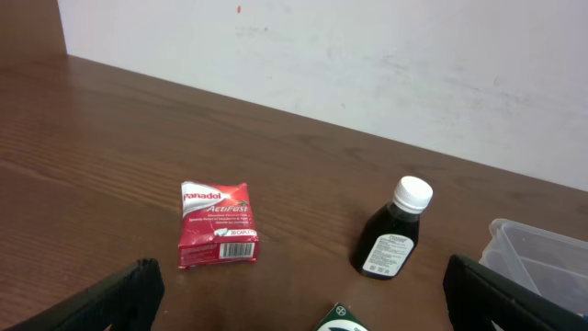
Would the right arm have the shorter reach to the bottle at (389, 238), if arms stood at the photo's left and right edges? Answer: Yes
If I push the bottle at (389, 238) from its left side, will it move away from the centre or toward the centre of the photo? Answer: Away from the centre
